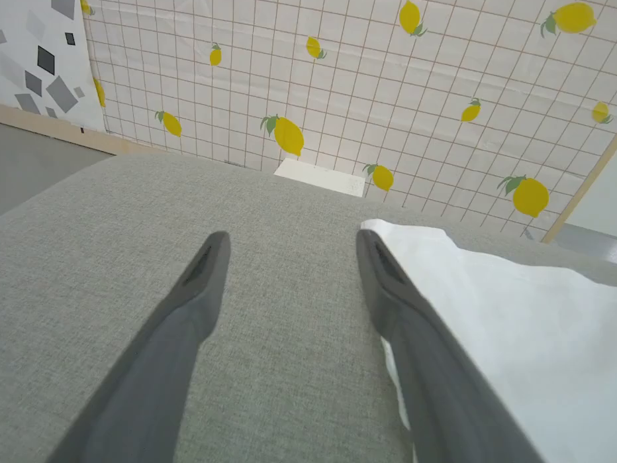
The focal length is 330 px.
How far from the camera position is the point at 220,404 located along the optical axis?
6.21 inches

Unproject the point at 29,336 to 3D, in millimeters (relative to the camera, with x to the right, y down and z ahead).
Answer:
(-155, 59, 166)

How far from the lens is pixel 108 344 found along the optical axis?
171mm

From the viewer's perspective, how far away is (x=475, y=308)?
0.230 m

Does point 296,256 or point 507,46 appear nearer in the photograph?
point 296,256

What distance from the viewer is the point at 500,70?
66.5 centimetres

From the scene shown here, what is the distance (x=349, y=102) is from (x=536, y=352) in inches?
26.38

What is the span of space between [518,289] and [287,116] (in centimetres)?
68.1

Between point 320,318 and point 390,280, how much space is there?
4.62 inches

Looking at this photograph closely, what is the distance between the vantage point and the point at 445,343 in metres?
0.077

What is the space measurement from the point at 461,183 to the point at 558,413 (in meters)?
0.717

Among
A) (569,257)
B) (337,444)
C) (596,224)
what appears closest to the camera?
(337,444)

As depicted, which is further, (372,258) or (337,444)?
(337,444)

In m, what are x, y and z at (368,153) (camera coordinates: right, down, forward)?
(0.148, -0.198, 0.823)

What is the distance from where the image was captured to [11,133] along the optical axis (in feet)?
3.473

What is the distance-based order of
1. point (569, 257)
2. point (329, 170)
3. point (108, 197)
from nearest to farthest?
point (108, 197), point (569, 257), point (329, 170)

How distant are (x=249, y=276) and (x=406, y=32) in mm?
658

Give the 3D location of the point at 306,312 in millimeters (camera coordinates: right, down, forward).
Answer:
(-2, 51, 210)

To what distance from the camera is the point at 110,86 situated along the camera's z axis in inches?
34.03

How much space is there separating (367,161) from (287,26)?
36.2cm

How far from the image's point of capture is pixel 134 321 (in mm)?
185

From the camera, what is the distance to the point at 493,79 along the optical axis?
67.5 centimetres

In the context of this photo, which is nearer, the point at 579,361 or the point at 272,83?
the point at 579,361
